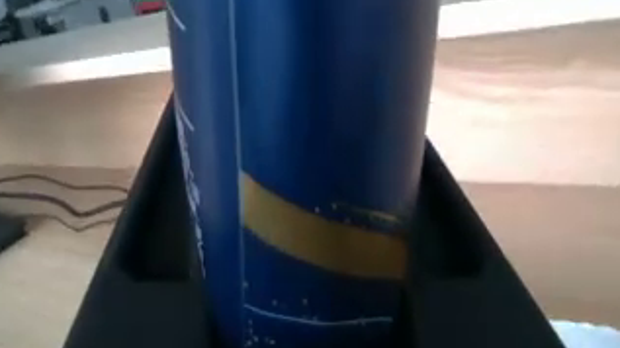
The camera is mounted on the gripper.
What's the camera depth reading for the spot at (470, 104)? approx. 0.451 m
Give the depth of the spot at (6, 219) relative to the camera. approx. 0.649 m
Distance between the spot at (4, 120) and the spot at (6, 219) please approx. 0.187 m
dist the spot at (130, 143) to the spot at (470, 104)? approx. 0.377 m
